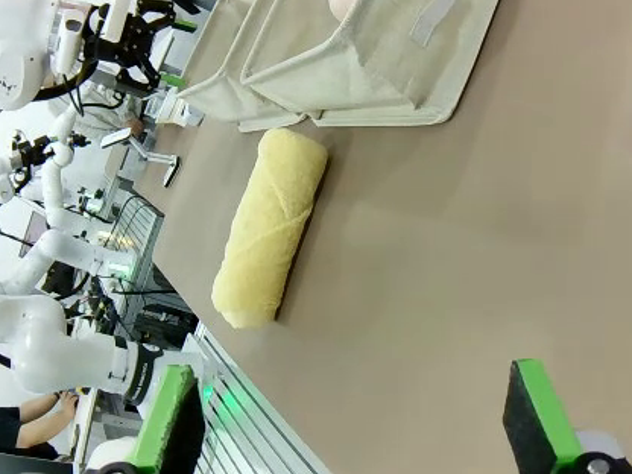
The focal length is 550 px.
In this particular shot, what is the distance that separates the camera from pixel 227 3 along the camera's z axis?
912mm

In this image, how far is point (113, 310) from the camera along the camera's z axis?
219.2cm

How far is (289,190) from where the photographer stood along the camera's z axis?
596mm

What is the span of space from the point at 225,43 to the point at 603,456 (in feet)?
3.114

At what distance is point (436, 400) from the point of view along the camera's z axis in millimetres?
377

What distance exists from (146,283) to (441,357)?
6.052 feet

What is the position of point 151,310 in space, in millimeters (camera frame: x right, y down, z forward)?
(-645, 285, 2077)

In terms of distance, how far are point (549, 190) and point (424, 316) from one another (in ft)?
0.447

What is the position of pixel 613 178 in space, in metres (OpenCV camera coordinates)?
(0.186, -0.037, 0.311)

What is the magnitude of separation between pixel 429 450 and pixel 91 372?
81.7cm

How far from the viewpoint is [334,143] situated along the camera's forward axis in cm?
64.2

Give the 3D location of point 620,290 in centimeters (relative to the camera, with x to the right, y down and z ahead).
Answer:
(17.5, 3.2, 28.3)

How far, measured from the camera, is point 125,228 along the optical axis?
8.643 feet

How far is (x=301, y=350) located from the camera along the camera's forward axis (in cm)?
55.1

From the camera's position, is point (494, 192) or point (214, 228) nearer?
point (494, 192)

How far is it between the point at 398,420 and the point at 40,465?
1229mm

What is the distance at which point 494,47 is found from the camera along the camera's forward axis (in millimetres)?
448

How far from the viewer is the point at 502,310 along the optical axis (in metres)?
0.356

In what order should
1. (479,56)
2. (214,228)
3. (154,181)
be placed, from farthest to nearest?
(154,181) → (214,228) → (479,56)

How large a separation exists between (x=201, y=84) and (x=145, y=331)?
1535 millimetres

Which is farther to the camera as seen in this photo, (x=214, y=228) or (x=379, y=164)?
(x=214, y=228)

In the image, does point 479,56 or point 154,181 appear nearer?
point 479,56

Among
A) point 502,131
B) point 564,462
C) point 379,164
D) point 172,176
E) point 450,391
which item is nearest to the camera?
point 564,462
